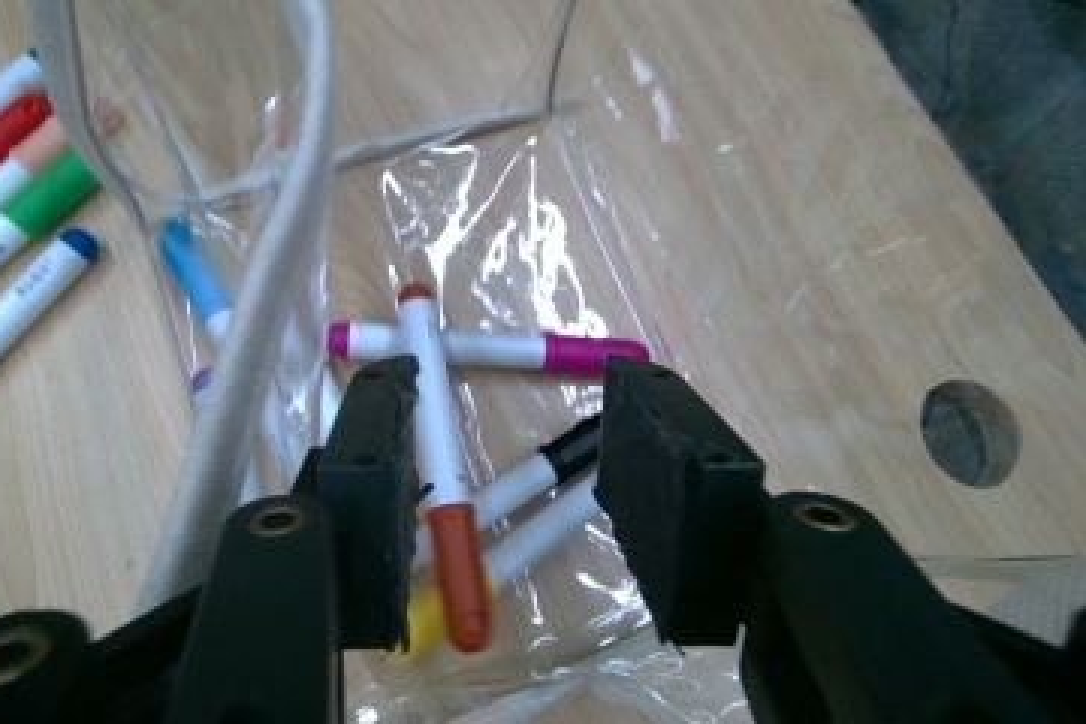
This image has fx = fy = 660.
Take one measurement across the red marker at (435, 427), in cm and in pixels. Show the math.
Actual size ≈ 14.6 cm
Edge pixels: (410, 284), (474, 650)
Size in the image = √((474 - 410)² + (650 - 284)²) = 372 px
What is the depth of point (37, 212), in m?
0.266
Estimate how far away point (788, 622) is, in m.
0.062
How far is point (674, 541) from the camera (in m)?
0.074
